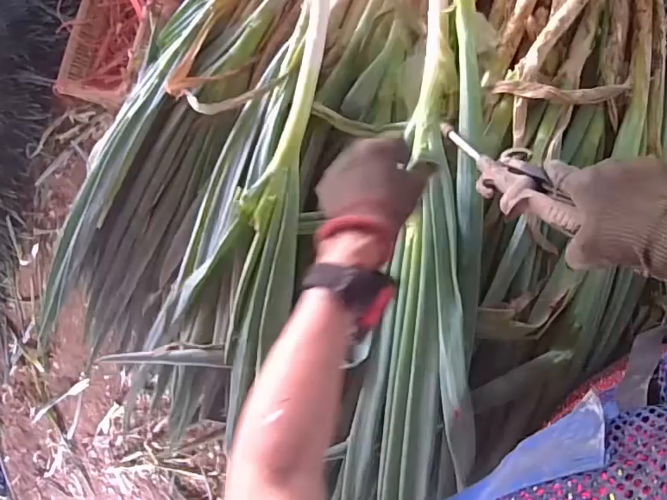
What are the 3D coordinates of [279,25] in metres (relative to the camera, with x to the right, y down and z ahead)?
(-0.086, -0.340, 0.758)

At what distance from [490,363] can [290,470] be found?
0.284 metres

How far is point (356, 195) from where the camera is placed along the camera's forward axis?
0.456 m

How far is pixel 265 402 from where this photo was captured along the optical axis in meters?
0.372

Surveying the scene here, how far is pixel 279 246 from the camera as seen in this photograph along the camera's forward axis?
2.011ft

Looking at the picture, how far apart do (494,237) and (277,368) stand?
11.58 inches

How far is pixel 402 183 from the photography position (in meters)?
0.455

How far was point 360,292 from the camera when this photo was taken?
1.486 ft

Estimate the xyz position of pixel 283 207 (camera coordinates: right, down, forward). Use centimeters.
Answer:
(-5.8, -4.9, 61.5)

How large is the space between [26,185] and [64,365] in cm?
73.7

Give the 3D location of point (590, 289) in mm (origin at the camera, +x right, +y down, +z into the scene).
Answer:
(281, 46, 537)

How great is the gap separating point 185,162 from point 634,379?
26.29 inches

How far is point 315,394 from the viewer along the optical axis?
38.7cm

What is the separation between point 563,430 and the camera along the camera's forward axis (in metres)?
0.282

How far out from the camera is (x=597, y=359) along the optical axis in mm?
624

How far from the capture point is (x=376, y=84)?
2.100ft
